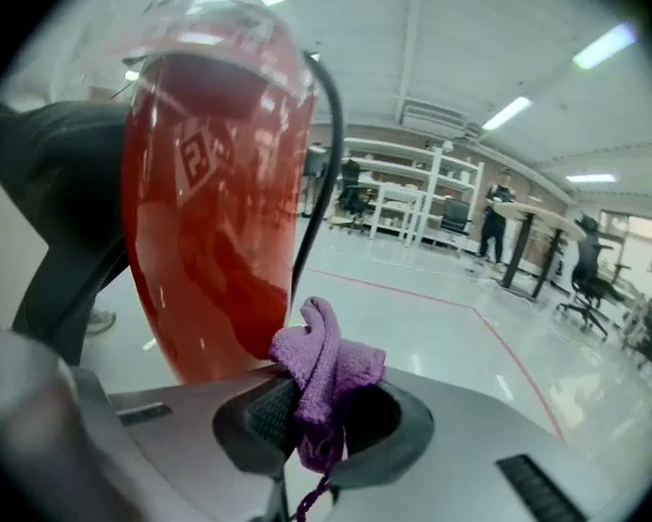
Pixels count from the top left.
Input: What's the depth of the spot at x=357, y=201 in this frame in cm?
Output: It's about 232.7 centimetres away.
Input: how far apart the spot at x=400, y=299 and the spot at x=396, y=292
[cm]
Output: 7.1 centimetres
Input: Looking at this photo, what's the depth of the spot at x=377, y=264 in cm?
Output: The spot at x=377, y=264 sits about 110.5 centimetres away.
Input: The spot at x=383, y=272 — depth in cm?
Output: That's 97.2 centimetres.
